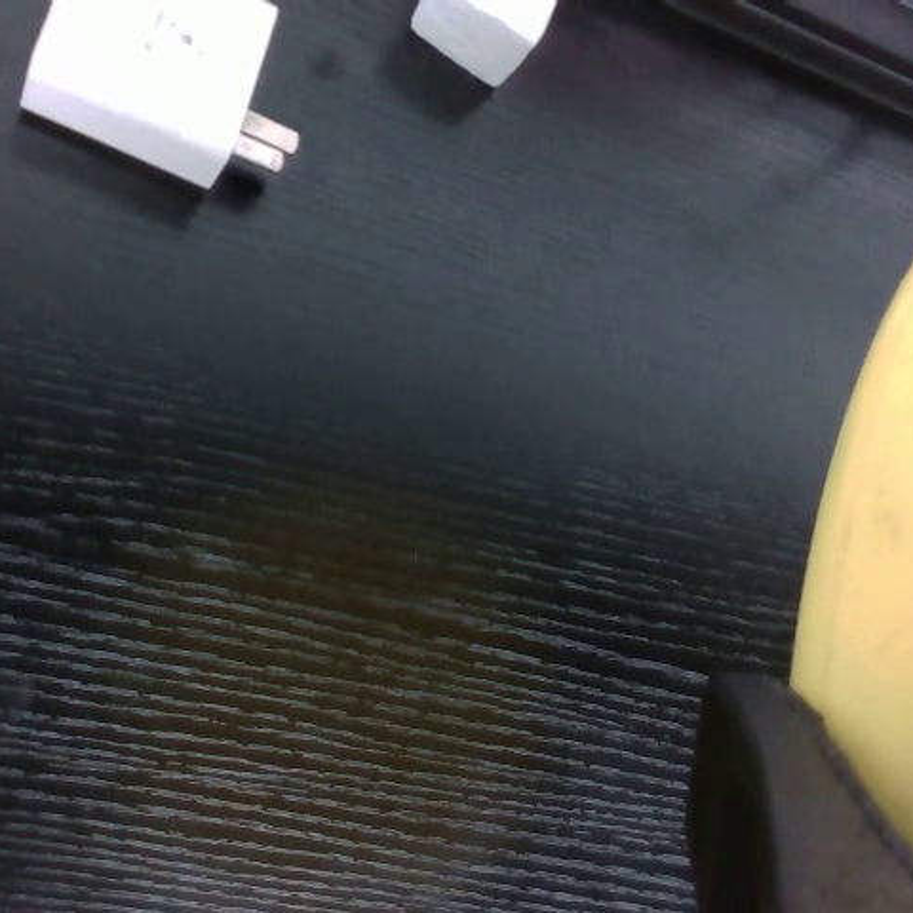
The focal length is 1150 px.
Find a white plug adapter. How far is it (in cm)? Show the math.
Position in the image: (151, 86)
Opposite edges: (21, 96), (252, 96)
Span in the image = 252 - 21 = 231 px
Real span ~ 5.9 cm
Depth = focal length * real span / span in the image = 1150 * 5.9 / 231 = 29.4 cm
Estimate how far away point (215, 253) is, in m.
0.322
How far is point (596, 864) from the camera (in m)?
0.330
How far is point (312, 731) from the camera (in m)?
0.305
